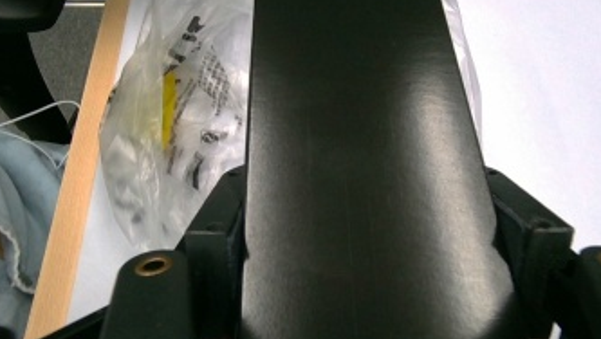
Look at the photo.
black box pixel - x=352, y=155
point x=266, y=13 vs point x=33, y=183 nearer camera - point x=266, y=13
